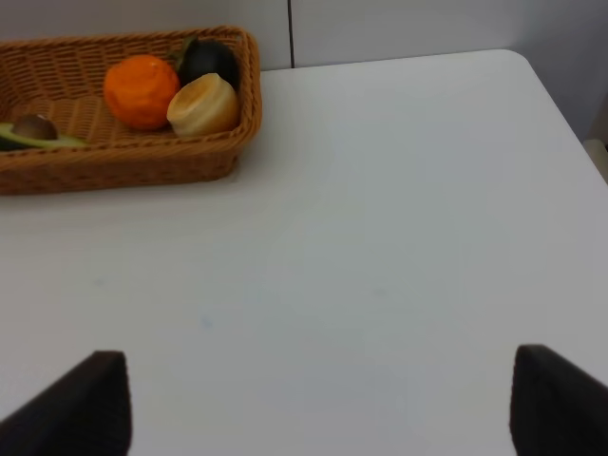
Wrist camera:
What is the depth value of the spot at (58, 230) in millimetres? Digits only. 503
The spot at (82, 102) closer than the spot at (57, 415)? no
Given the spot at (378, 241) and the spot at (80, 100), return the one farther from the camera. spot at (80, 100)
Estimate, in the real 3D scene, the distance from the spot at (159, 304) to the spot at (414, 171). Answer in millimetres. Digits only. 255
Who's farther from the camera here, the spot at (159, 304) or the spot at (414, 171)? spot at (414, 171)
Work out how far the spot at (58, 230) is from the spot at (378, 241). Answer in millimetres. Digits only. 277
